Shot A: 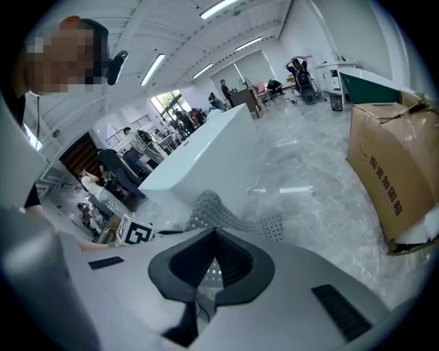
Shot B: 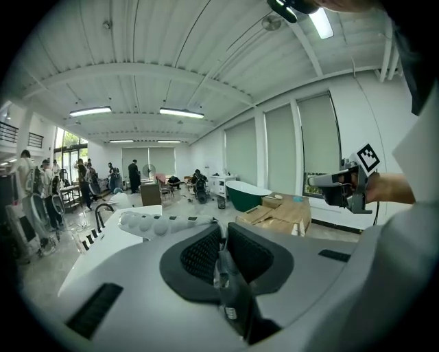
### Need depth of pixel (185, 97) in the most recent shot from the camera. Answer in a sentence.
From where the picture was taken, pixel (185, 97) in the most recent shot is about 2.129 metres away.

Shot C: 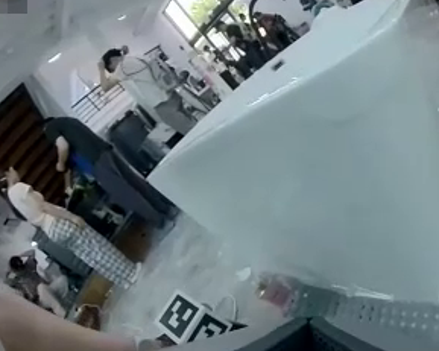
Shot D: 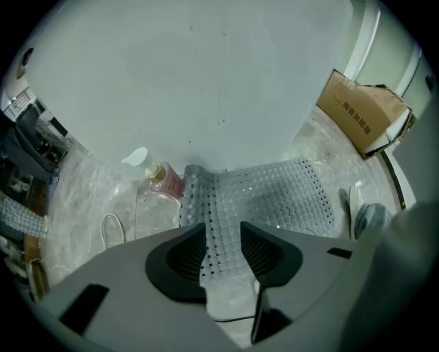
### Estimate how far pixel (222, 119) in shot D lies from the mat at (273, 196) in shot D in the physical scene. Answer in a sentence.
The 3D distance between the mat at (273, 196) in shot D and pixel (222, 119) in shot D comes to 0.323 metres.

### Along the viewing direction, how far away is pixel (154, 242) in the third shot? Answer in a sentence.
The distance from the camera to pixel (154, 242) in the third shot is 2.465 metres.

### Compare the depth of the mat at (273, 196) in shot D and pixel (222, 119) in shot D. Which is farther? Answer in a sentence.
Comparing the mat at (273, 196) in shot D with pixel (222, 119) in shot D, the object at greater depth is the mat at (273, 196) in shot D.

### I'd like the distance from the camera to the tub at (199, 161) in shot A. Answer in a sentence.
Along the camera's viewing axis, the tub at (199, 161) in shot A is 0.472 metres out.

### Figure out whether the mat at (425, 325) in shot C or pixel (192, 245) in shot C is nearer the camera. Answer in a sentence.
Between the mat at (425, 325) in shot C and pixel (192, 245) in shot C, the nearer to the camera turns out to be the mat at (425, 325) in shot C.

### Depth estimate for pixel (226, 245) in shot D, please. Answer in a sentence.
Relative to the camera, pixel (226, 245) in shot D sits at a depth of 0.292 metres.

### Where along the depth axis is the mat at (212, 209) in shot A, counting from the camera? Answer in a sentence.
The mat at (212, 209) in shot A is at a depth of 0.411 metres.

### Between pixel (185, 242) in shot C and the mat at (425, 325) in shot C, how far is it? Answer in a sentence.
The distance separating the mat at (425, 325) in shot C and pixel (185, 242) in shot C is roughly 1.665 metres.

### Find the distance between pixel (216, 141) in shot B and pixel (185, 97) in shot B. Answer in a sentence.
The direct distance between pixel (216, 141) in shot B and pixel (185, 97) in shot B works out to 2.130 metres.

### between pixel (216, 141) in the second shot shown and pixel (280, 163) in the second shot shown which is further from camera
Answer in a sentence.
Of pixel (216, 141) in the second shot shown and pixel (280, 163) in the second shot shown, the more remote from the camera is pixel (216, 141) in the second shot shown.

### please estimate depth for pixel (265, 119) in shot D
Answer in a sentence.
In camera coordinates, pixel (265, 119) in shot D has a depth of 0.238 metres.

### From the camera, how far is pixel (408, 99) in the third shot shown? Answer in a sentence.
The scene depth at pixel (408, 99) in the third shot shown is 0.172 metres.

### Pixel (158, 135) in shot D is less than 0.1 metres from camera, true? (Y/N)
N

